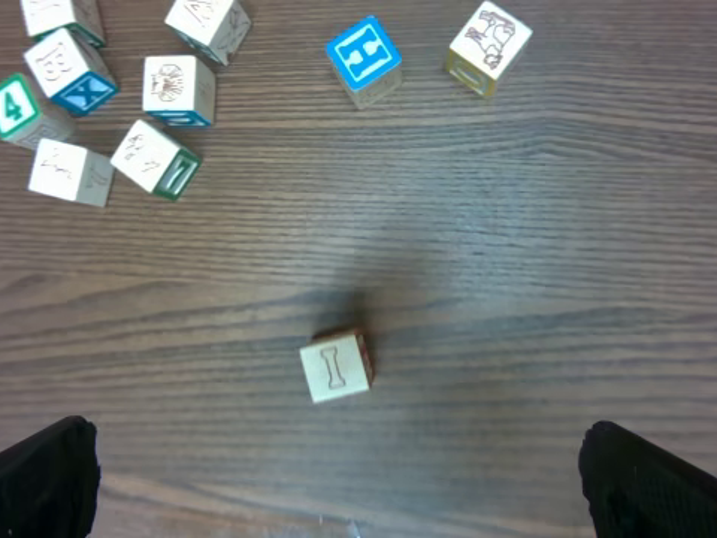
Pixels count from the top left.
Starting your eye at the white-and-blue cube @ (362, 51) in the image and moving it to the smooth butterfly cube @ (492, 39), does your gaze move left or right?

right

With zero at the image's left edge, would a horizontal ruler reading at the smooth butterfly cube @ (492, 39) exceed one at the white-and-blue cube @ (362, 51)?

yes

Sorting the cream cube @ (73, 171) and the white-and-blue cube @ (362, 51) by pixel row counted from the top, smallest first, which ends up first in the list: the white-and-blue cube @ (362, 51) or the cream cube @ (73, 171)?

the white-and-blue cube

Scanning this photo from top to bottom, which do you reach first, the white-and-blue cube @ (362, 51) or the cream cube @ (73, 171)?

the white-and-blue cube

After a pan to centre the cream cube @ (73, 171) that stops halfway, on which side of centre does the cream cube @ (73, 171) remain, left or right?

left

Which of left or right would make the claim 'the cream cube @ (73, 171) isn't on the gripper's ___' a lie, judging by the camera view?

left

